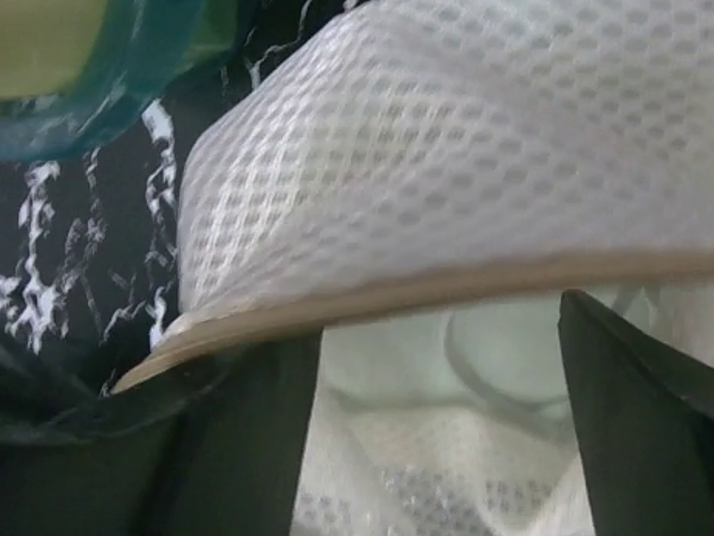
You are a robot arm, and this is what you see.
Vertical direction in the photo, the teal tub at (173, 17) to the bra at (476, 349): down.
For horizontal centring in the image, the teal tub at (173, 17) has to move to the right.
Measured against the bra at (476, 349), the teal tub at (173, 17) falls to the left in the image.
